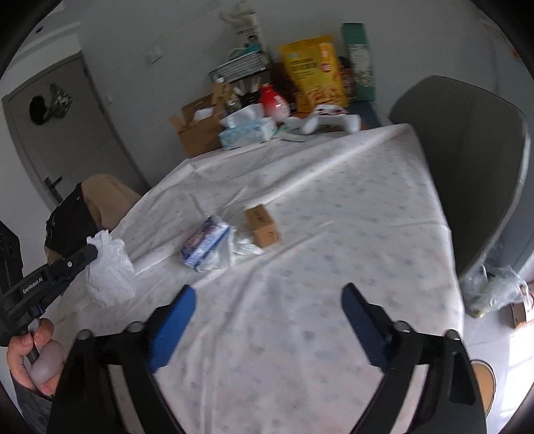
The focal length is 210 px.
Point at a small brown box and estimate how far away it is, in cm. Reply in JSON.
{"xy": [264, 225], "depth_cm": 23.4}
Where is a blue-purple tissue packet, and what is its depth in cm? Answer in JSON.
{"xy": [204, 242], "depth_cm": 24.6}
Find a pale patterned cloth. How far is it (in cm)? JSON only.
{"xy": [334, 200], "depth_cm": 27.5}
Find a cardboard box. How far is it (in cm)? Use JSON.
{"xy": [197, 129], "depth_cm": 56.2}
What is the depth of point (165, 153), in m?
1.336
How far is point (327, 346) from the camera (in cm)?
15.0
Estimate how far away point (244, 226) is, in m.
0.278
